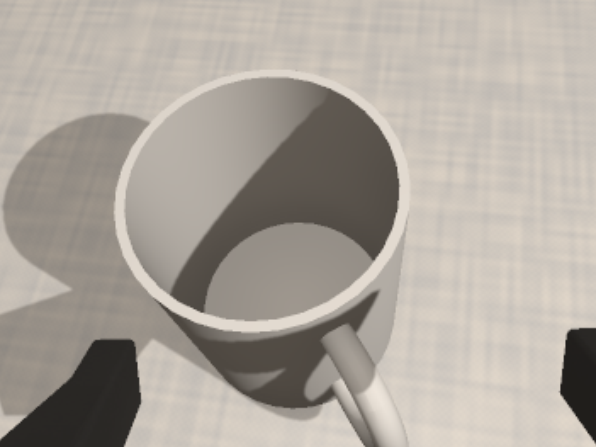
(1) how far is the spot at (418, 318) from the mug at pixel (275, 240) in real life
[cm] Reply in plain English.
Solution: The distance is about 7.2 centimetres.
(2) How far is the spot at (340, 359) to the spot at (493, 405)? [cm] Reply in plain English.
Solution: Estimated: 11.0 centimetres.
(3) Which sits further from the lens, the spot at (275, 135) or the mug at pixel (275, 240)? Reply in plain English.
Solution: The farther one is the mug at pixel (275, 240).
